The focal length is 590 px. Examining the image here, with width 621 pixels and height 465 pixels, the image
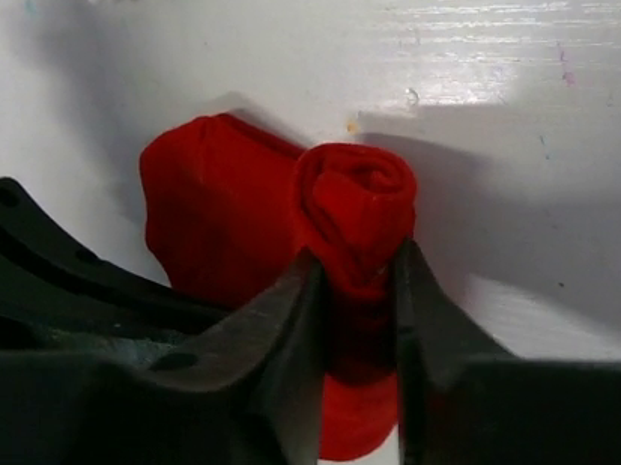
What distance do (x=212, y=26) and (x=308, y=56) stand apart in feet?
0.113

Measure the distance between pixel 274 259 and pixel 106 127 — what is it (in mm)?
92

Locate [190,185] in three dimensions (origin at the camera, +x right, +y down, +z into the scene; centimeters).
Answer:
(-3.7, -1.5, 19.0)

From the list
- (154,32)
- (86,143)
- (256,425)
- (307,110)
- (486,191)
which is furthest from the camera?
(86,143)

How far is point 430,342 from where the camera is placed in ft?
0.275

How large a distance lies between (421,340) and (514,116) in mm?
61

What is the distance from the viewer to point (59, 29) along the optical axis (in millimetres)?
217

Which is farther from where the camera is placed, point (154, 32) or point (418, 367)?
point (154, 32)

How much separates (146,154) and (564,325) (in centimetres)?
13.6

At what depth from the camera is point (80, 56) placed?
0.216m

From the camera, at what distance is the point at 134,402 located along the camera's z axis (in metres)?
0.044

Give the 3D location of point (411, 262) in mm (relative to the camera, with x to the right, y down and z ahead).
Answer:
(21, 6, 124)

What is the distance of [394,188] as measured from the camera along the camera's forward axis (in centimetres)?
13.2

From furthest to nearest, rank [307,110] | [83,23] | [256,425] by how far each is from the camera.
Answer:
[83,23]
[307,110]
[256,425]

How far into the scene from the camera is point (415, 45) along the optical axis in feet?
0.421

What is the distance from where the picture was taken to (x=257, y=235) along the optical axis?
0.181 m

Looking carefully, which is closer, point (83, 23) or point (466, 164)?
point (466, 164)

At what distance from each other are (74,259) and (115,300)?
21 mm

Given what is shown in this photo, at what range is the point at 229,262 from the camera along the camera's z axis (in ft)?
0.643

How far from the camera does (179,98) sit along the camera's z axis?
0.191 metres

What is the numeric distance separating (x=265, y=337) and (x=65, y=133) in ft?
0.634

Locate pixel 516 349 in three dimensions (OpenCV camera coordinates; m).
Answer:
(0.053, 0.030, 0.151)
